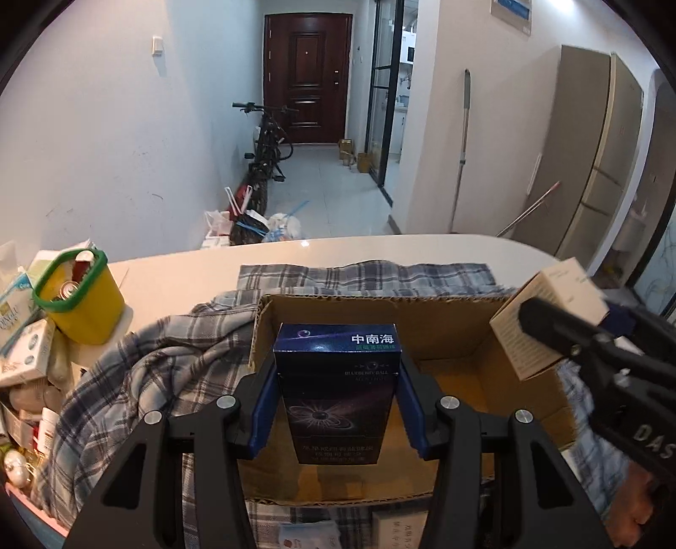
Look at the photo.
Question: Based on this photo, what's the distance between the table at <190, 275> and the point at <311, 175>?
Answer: About 247.4 centimetres apart.

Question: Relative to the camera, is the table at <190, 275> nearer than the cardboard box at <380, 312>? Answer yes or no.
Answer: No.

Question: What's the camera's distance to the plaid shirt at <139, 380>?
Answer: Roughly 17.0 centimetres from the viewpoint.

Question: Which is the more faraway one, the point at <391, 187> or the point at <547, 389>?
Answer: That would be the point at <391, 187>.

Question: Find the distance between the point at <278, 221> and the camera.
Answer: Estimated at 143.3 centimetres.

